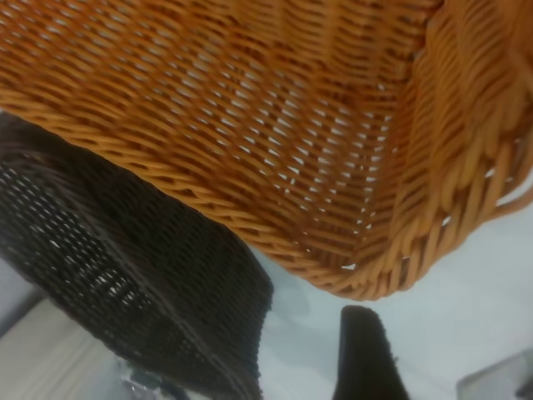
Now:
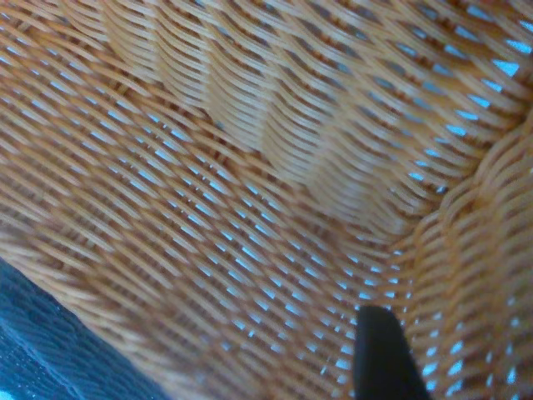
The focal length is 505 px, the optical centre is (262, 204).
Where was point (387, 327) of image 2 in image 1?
on the gripper
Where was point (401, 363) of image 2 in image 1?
on the gripper
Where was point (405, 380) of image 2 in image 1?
on the gripper
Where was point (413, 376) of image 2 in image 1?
on the gripper
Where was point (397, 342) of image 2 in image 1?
on the gripper
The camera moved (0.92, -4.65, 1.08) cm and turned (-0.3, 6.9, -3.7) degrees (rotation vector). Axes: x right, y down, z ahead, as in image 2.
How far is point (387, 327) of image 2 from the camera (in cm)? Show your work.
Same point in image 1: it moves with the camera, so can't triangulate
Estimated depth ≈ 11.0 cm
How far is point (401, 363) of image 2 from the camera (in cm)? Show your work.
Same point in image 1: it moves with the camera, so can't triangulate
Estimated depth ≈ 9.4 cm
